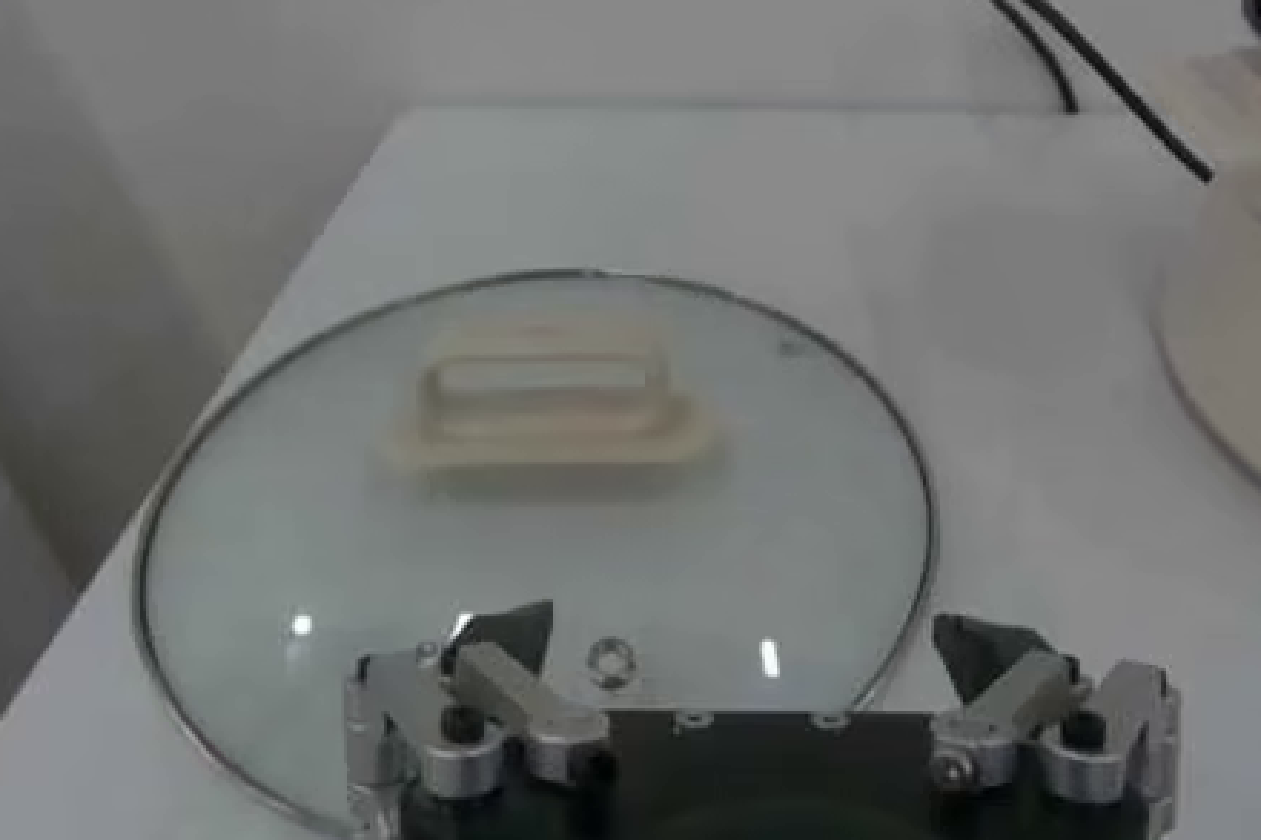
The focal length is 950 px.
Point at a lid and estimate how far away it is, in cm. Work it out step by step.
Position in the image: (606, 445)
Endpoints: (136, 622), (910, 433)
Apparent size = √((910 - 136)² + (622 - 433)²) = 797 px
Physical size ≈ 28.1 cm
Distance from the camera = focal length × physical size / apparent size = 950 × 28.1 / 797 = 33.5 cm
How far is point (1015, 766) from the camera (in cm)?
15.2
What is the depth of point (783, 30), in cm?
60.8
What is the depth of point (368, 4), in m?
0.60
